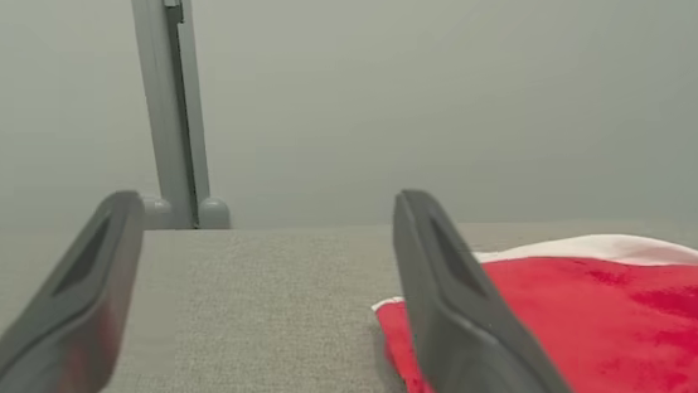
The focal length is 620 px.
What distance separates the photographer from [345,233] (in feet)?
1.570

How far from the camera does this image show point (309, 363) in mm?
322

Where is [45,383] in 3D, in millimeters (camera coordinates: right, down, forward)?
(-35, 22, 68)

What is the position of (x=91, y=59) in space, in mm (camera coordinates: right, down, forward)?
(-307, -163, 699)

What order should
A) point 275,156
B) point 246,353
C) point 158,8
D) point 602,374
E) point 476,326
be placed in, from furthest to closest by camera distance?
point 275,156
point 158,8
point 246,353
point 602,374
point 476,326

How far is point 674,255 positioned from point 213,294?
24.3cm

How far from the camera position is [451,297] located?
0.087 meters

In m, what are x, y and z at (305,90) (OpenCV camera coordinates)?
(-0.052, -0.127, 0.732)

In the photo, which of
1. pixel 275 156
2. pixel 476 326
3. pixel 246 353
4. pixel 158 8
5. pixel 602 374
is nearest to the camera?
pixel 476 326

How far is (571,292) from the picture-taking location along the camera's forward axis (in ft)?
0.970

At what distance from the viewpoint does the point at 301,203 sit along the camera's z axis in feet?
2.629

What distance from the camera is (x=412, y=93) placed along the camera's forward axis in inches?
29.15

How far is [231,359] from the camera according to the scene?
1.054ft

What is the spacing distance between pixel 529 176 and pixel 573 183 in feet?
0.177

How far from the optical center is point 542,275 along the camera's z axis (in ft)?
1.011

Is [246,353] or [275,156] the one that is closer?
[246,353]

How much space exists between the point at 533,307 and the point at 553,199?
55.3cm

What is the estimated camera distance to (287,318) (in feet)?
1.174

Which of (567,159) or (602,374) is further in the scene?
(567,159)

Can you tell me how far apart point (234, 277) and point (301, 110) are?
0.376 m

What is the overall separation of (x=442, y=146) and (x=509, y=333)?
2.300 feet

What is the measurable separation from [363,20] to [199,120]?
0.230 metres
